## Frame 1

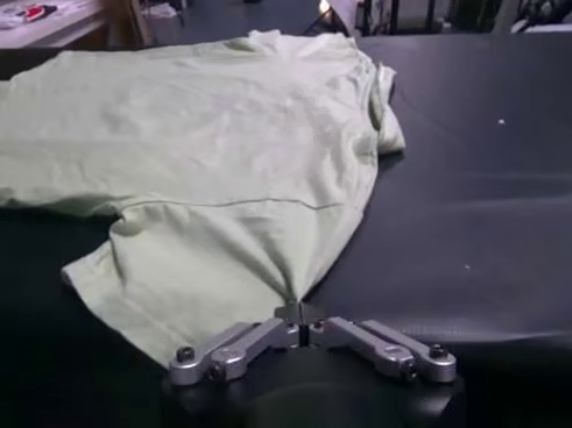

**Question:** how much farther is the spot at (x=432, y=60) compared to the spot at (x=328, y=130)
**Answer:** 0.169 m

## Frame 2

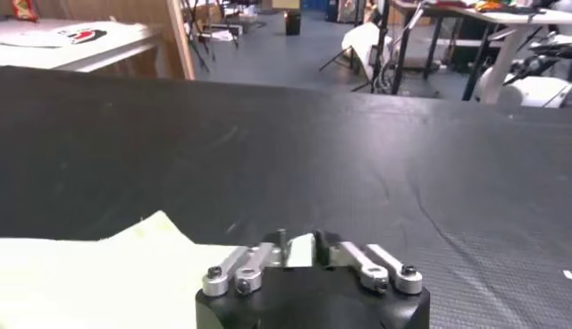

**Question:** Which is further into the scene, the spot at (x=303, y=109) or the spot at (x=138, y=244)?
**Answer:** The spot at (x=303, y=109)

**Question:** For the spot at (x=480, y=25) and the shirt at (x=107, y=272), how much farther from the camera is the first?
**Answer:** 2.880 m

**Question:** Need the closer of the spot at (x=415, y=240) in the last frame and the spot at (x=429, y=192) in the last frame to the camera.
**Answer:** The spot at (x=415, y=240) in the last frame

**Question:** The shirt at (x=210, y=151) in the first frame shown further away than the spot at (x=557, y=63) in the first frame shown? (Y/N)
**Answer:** N

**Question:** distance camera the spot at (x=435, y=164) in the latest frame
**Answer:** 0.314 m

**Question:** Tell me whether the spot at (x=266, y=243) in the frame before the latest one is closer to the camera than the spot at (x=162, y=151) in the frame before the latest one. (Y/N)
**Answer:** Y

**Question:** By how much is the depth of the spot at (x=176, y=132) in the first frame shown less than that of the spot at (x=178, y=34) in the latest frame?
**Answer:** 0.545 m

